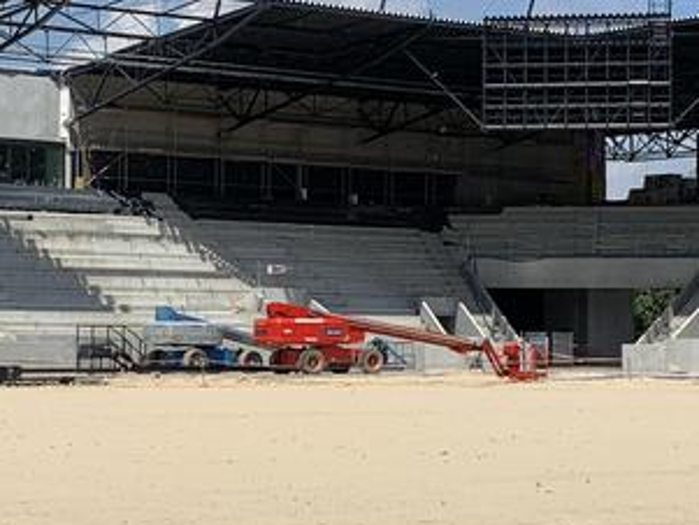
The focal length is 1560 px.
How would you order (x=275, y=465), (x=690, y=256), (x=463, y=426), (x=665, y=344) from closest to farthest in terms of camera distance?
1. (x=275, y=465)
2. (x=463, y=426)
3. (x=665, y=344)
4. (x=690, y=256)

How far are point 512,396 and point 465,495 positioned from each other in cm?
2026

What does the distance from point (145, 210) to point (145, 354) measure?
1374cm

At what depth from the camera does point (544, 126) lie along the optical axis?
5642cm

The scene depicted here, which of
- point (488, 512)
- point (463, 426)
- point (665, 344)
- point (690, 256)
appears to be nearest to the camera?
point (488, 512)

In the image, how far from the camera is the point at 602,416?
29.5 metres

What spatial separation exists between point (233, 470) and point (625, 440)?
7.55 meters

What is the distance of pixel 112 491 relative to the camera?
16.7 metres

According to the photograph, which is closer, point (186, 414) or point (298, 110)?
point (186, 414)

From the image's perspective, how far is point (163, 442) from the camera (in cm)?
2272

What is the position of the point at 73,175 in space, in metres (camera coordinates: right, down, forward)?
(-10.65, -3.36, 59.92)

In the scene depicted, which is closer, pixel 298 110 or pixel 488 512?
pixel 488 512

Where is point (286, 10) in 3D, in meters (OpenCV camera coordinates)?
(-1.99, -7.99, 49.32)

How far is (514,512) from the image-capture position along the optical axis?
608 inches

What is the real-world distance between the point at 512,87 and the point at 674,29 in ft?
19.8

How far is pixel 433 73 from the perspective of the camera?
198 ft

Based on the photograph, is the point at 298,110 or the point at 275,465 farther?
the point at 298,110

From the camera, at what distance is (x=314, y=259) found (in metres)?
59.3

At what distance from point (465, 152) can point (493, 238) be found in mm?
5661

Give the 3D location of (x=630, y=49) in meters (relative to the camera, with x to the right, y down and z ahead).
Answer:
(10.00, -7.57, 55.62)

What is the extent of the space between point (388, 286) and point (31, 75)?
1569cm

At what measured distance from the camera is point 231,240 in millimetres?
58832

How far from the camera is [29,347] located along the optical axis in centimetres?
4304
